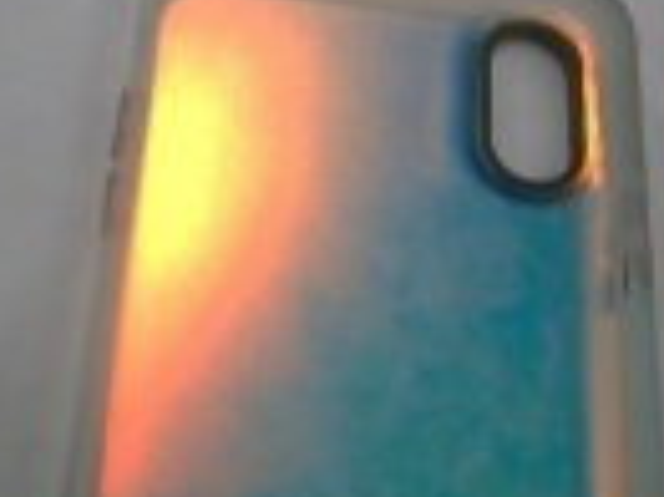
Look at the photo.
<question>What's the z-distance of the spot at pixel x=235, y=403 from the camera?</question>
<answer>5.9 inches.</answer>
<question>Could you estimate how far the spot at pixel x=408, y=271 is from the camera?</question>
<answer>6.4 inches.</answer>
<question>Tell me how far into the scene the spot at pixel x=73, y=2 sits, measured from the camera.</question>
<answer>6.6 inches.</answer>
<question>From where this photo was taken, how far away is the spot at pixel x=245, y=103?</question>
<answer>6.6 inches.</answer>
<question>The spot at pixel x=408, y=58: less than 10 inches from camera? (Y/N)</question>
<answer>Y.</answer>
